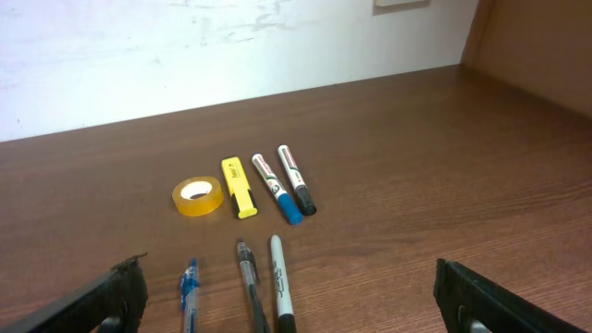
> Which sits in front relative to the camera, the spot at pixel x=386, y=161 or the spot at pixel x=37, y=93?
The spot at pixel x=386, y=161.
> Which sits in front relative to the camera, the spot at pixel x=507, y=280 or the spot at pixel x=298, y=169?
The spot at pixel x=507, y=280.
> the depth at the spot at pixel x=255, y=212?
Approx. 34.1 centimeters.
